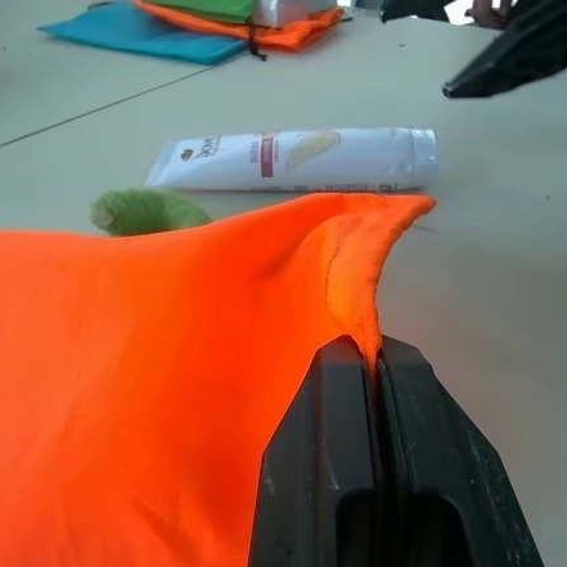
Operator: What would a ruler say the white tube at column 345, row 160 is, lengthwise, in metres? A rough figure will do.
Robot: 0.16 m
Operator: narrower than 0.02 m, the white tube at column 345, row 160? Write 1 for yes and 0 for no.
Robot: 0
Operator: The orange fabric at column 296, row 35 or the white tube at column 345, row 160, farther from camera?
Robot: the orange fabric
